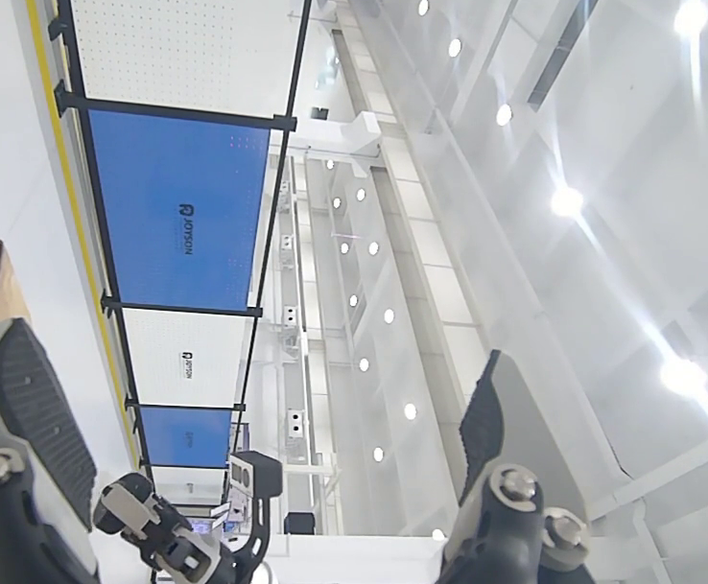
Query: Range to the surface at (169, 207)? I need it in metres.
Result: 2.661
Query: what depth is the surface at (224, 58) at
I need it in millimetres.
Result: 2150
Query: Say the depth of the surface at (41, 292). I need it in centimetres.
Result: 198.2
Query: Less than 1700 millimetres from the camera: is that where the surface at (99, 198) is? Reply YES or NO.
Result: NO.
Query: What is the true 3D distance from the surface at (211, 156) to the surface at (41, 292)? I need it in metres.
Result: 1.155
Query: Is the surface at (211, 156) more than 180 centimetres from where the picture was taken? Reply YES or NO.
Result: YES.
